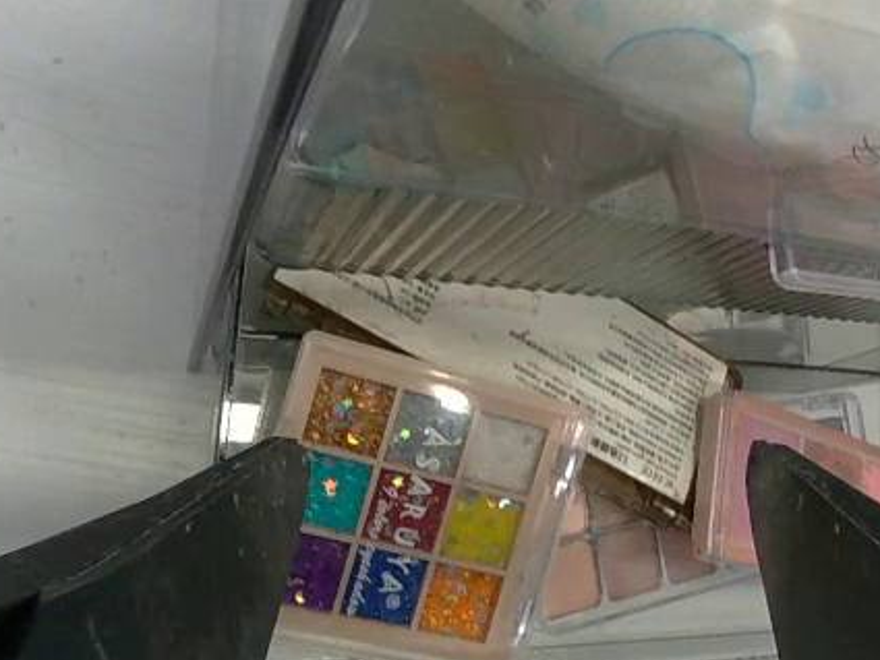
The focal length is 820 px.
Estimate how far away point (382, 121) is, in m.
0.118
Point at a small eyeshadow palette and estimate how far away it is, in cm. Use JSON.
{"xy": [440, 474], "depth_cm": 19.7}
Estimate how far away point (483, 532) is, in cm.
20.0
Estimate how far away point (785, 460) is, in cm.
13.1
